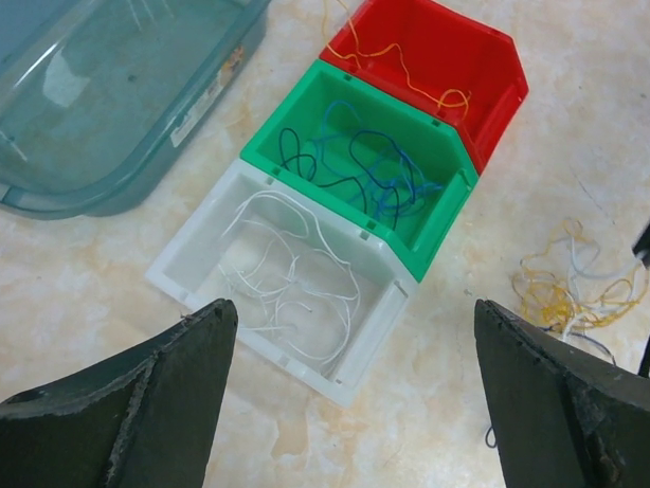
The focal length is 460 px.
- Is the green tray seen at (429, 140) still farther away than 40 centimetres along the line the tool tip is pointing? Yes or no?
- no
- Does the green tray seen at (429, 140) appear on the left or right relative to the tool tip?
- right
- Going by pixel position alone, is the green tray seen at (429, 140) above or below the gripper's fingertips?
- above
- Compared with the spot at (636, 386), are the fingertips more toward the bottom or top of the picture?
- top
